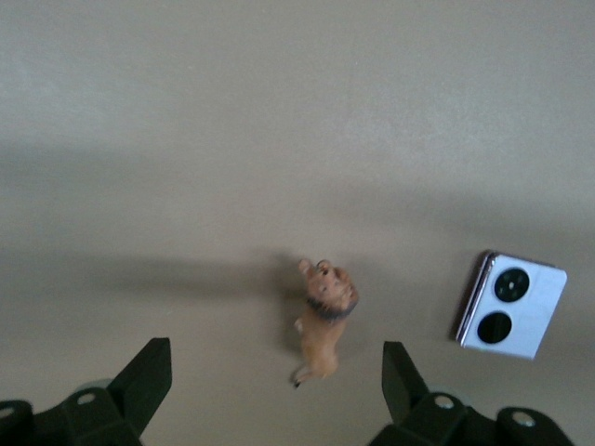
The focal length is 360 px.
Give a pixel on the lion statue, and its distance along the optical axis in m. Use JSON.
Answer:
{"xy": [325, 325], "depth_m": 0.241}

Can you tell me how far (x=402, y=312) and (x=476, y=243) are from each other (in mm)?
85

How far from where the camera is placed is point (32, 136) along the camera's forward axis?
24.6cm

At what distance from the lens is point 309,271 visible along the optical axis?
0.275m

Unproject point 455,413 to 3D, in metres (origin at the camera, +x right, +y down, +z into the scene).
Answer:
(0.043, 0.052, 0.100)

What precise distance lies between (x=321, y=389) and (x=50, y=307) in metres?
0.228

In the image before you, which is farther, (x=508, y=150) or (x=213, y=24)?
(x=508, y=150)

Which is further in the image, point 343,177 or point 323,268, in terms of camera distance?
point 343,177

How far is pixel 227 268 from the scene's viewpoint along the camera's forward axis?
0.281 m

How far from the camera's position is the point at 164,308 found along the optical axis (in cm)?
28.3

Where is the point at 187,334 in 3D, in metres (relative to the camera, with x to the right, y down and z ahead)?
(-0.091, 0.086, 0.289)

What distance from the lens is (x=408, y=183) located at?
0.283 m

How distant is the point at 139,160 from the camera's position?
0.844 feet

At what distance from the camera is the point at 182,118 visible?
25.5cm

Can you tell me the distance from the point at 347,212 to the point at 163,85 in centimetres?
16.1

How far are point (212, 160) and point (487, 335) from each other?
0.267 m

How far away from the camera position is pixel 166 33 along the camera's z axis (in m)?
0.242

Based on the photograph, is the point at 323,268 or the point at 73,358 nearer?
the point at 323,268
